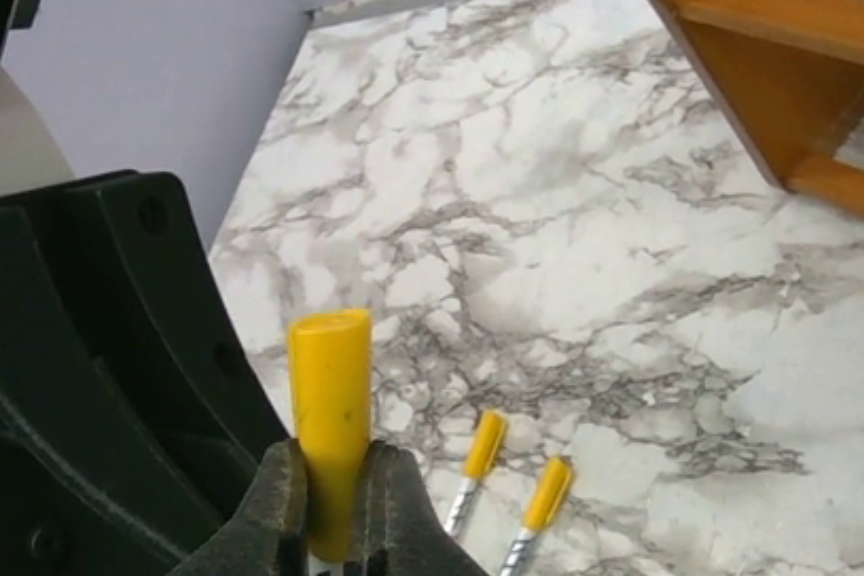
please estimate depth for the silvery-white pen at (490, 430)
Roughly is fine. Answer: Around 53 cm.
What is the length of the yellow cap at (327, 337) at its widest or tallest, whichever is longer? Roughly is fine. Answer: Around 3 cm.
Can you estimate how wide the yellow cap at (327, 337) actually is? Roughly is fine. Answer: Around 1 cm.
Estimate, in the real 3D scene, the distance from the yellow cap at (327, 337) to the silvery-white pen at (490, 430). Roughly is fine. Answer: Around 41 cm.
